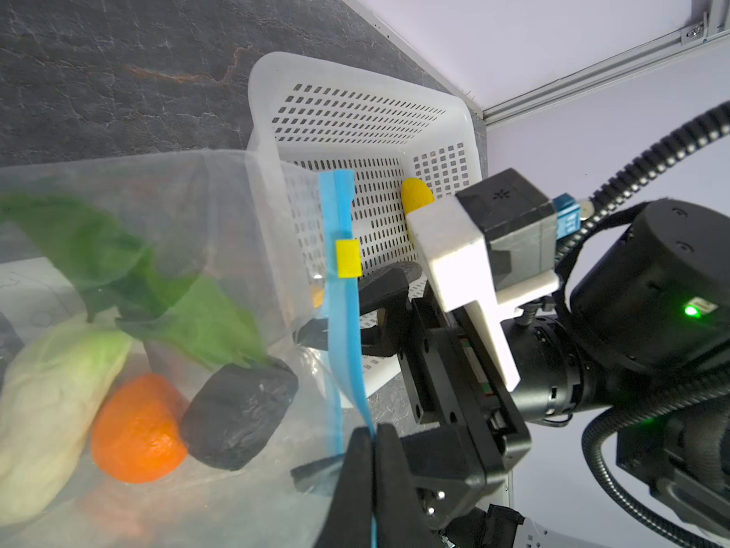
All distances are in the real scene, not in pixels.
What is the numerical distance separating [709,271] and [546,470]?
32.43 inches

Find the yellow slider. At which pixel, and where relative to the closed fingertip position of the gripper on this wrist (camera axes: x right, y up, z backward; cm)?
[349,259], offset (-0.5, 5.4, 0.2)

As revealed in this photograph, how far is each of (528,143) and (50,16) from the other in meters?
0.807

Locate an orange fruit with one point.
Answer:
(137, 428)

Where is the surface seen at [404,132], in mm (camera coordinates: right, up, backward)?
(56, 187, -431)

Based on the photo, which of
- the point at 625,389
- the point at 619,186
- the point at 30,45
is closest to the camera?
the point at 619,186

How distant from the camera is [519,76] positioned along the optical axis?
0.649 metres

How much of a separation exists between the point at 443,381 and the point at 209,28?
0.350m

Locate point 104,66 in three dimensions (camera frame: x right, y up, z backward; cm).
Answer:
(-19.7, 14.7, -23.2)

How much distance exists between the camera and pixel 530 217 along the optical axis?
100 mm

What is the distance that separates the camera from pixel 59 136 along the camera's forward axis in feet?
0.701

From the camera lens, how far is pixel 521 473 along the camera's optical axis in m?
0.784

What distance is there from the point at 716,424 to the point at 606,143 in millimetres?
676

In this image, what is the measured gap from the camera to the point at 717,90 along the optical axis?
0.527m

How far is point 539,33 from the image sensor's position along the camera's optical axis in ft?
1.748

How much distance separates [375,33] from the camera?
455 millimetres

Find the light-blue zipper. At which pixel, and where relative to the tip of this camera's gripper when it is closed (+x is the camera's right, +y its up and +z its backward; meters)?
[340,304], offset (-0.007, 0.041, -0.001)

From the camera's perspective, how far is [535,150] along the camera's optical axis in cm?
71.8

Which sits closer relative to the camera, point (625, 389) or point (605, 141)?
point (625, 389)

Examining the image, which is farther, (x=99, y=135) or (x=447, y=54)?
(x=447, y=54)
